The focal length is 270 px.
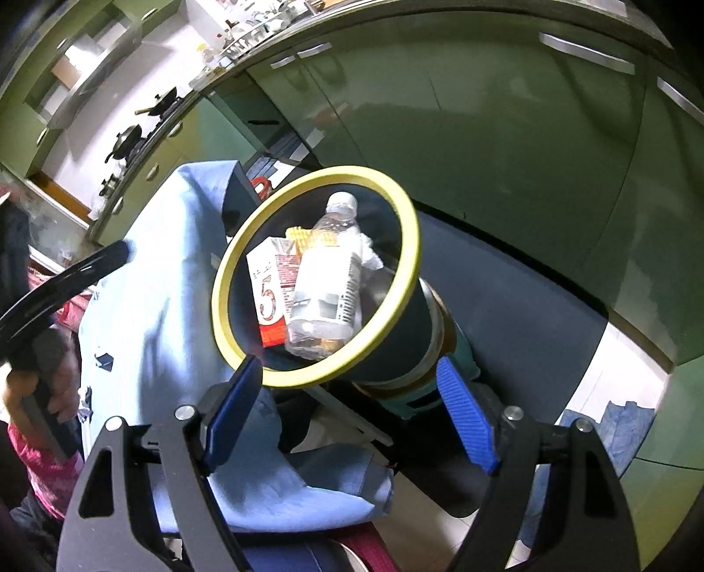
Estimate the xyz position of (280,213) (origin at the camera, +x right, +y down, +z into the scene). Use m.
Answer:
(-0.087, -0.098, 0.332)

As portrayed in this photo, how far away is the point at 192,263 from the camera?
11.40 inches

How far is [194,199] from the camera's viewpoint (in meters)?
0.380

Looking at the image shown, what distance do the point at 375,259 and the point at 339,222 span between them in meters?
0.055

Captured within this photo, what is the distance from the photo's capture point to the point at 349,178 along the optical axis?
292 millimetres

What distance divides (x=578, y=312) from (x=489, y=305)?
12.95 inches

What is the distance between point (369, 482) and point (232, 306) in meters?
0.266

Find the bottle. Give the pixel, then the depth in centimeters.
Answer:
[325,281], 24.8 centimeters

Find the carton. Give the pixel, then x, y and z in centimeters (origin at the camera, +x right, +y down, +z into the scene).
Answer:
[269,291], at (-8.3, 0.1, 27.6)

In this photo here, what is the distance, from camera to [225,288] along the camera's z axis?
0.289m

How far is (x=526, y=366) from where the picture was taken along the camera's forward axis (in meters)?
0.677

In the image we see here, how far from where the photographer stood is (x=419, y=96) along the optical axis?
0.490m

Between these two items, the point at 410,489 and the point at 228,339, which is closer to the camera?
the point at 228,339

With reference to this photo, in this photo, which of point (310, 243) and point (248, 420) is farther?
point (310, 243)

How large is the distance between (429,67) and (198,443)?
63.1 centimetres

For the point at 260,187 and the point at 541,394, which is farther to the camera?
the point at 260,187

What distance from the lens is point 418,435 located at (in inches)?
28.95

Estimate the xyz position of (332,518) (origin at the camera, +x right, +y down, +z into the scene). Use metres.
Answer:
(-0.014, 0.194, 0.168)

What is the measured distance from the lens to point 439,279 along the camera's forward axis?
0.930m

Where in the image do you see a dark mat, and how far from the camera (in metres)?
(506, 308), 0.781 metres
